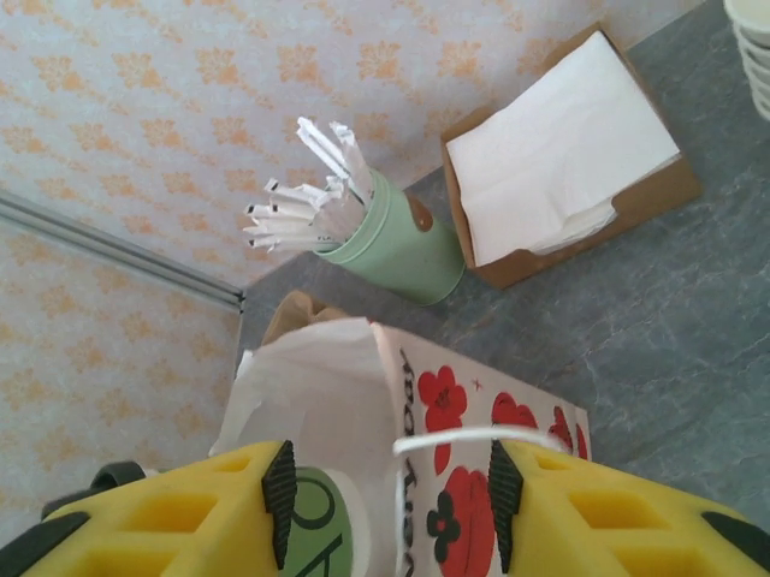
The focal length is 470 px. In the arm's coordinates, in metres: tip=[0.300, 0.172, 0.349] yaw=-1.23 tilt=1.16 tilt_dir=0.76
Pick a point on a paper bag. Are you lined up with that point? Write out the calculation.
Paper bag: at (341, 387)
Spot straight below the gripper: (747, 533)
Error right in the image: about -0.164 m
Error up in the image: about 0.083 m
Image right, in the arm's axes = (cos(yaw), sin(yaw)) = (cos(-1.23), sin(-1.23)) = (0.334, -0.942)
Image up, in the arm's axes = (-sin(yaw), cos(yaw)) = (0.942, 0.334)
Move = error right * image right + error up * image up = -0.164 * (0.334, -0.942) + 0.083 * (0.942, 0.334) = (0.023, 0.182) m
New position = tip + move = (0.300, 0.172) + (0.023, 0.182) = (0.323, 0.354) m
Distance to move = sqrt(0.023^2 + 0.182^2) = 0.183 m
Lined up (within 0.02 m)? 0.183 >= 0.02, so no
